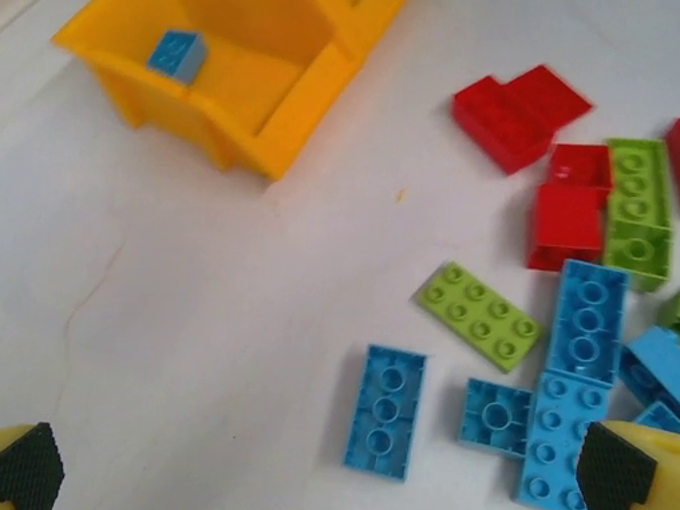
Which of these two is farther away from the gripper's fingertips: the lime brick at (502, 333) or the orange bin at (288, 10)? orange bin
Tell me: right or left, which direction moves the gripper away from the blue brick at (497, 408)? left
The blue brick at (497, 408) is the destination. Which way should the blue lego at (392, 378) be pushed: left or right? right
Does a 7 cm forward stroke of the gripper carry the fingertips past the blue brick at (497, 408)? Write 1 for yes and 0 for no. 0
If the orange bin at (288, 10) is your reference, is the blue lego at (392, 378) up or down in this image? down
